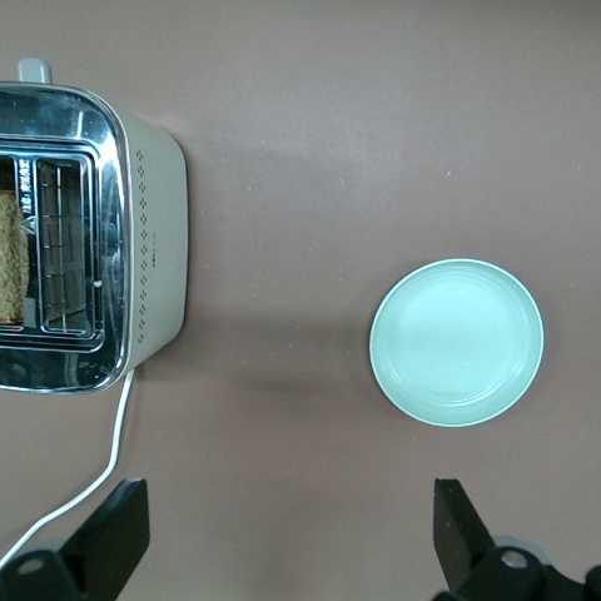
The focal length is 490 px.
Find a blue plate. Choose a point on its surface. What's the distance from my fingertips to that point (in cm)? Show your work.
Where the fingertips would meet: pixel (292, 489), depth ≈ 16.4 cm
Blue plate: pixel (457, 341), depth ≈ 57.2 cm
Forward = object depth − fingertip depth = 57.2 − 16.4 = 40.8 cm
Right of the fingertips ≈ 16.9 cm
Down from the fingertips ≈ -2.1 cm
Distance = √(forward² + right² + down²) = √(40.8² + 16.9² + (-2.1)²) = 44.2 cm
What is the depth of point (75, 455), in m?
0.610
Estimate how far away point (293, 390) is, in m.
0.591
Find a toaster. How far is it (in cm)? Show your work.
Location: (95, 175)
Edges: (56, 85), (69, 392)
Apparent size = √((69 − 56)² + (392 − 85)²) = 307 px
Actual size ≈ 24.3 cm
Depth = focal length × actual size ÷ apparent size = 490 × 24.3 ÷ 307 = 38.8 cm
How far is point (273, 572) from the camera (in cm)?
63.3
